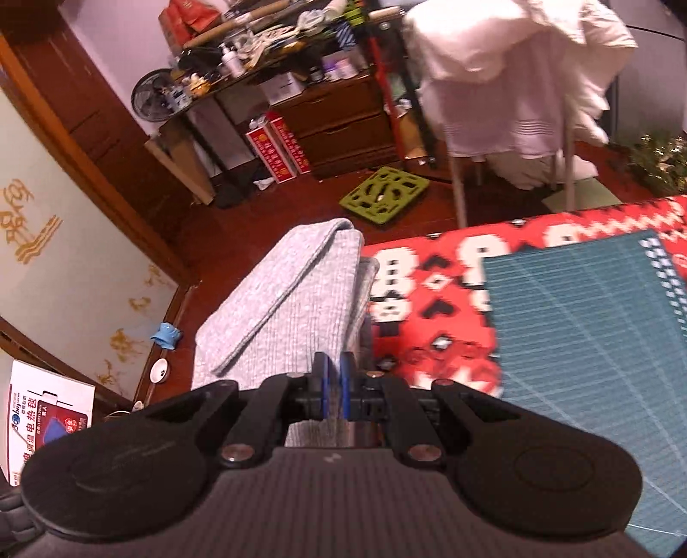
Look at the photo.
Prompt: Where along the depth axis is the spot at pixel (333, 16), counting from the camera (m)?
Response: Approx. 0.977 meters

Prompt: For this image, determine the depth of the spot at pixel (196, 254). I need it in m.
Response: Approx. 1.809 meters

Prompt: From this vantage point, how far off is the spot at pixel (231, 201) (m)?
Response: Approx. 2.029 meters

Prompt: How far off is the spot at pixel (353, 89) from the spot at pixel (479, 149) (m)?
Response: Approx. 0.812 meters

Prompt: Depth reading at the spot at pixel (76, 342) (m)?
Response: Approx. 0.923 meters

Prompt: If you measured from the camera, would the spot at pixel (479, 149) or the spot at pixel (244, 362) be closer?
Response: The spot at pixel (244, 362)

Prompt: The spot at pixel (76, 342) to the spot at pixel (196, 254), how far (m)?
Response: Approx. 0.986 meters

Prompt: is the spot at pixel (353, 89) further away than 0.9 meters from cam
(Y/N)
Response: Y

